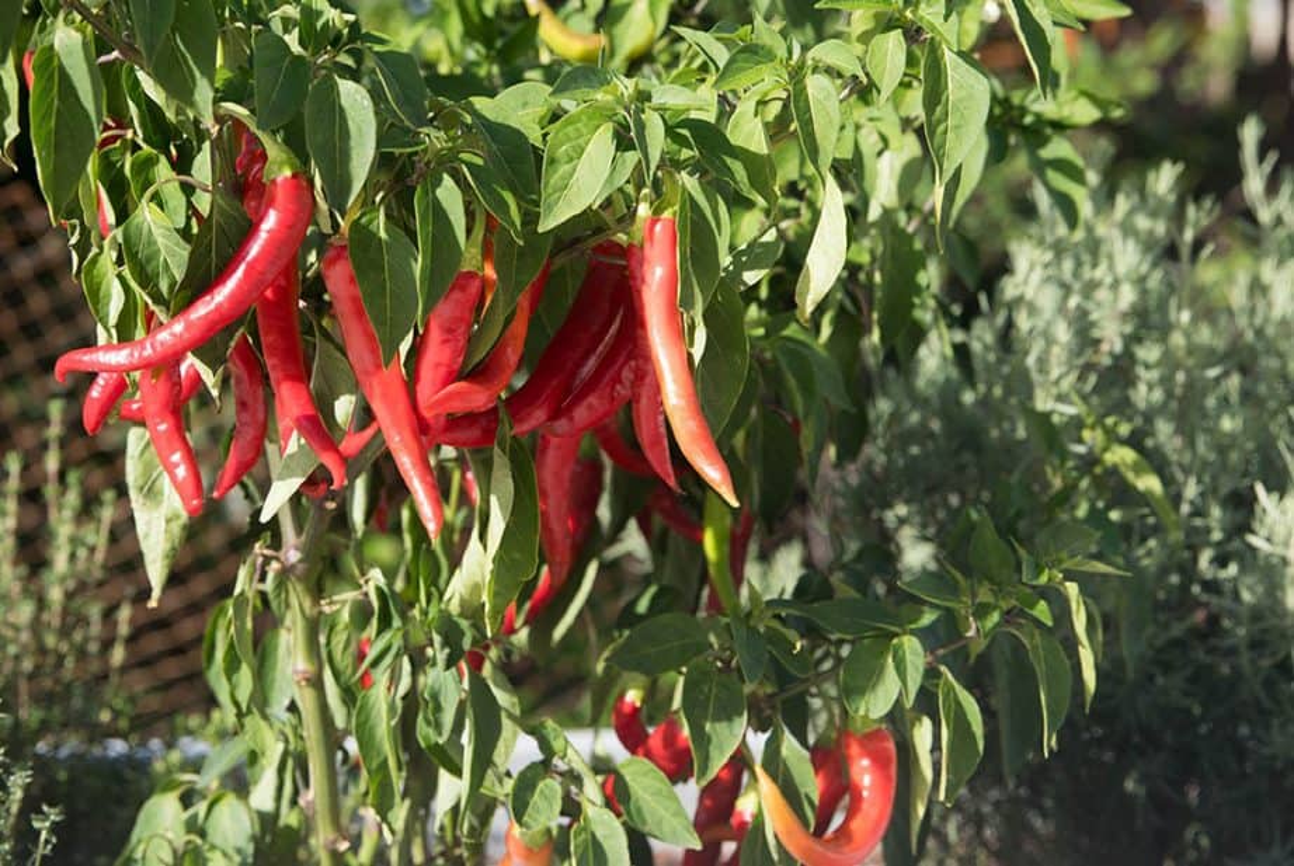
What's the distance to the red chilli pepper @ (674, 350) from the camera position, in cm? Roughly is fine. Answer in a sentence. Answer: The z-distance from the camera to the red chilli pepper @ (674, 350) is 101 centimeters.
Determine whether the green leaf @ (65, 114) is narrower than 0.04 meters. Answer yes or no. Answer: Yes.
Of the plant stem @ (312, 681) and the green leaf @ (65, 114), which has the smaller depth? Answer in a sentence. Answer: Measured from the camera, the closer of the plant stem @ (312, 681) and the green leaf @ (65, 114) is the green leaf.
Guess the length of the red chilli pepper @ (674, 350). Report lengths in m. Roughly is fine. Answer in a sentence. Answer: Judging from the image, the red chilli pepper @ (674, 350) is about 0.11 meters long.
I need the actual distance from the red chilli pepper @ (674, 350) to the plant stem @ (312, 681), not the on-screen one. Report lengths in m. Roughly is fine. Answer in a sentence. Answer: The plant stem @ (312, 681) lies at a distance from the red chilli pepper @ (674, 350) of about 0.29 meters.
